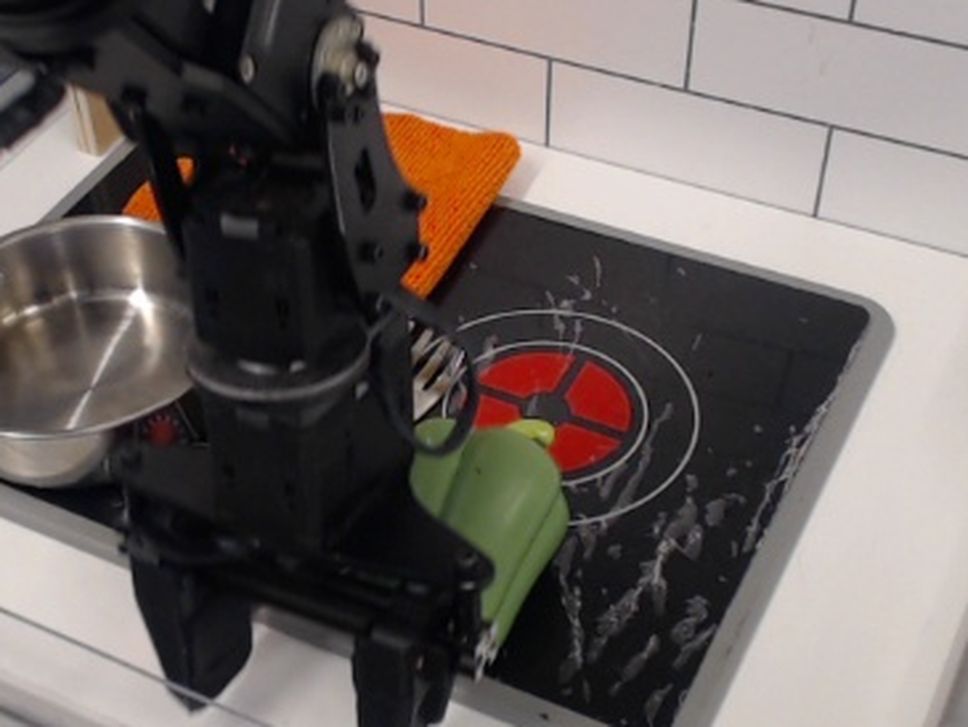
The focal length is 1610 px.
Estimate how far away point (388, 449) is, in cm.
37.6
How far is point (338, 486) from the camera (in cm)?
35.8
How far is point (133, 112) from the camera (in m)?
0.315
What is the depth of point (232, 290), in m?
0.329
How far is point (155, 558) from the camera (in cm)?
38.2
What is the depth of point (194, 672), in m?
0.403
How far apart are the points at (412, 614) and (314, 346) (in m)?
0.067
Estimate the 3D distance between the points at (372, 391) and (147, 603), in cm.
8.1
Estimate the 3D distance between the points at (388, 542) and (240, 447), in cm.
3.9
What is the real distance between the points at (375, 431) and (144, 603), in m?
0.075
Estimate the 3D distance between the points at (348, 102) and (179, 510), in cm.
12.5
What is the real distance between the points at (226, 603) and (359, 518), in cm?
6.0
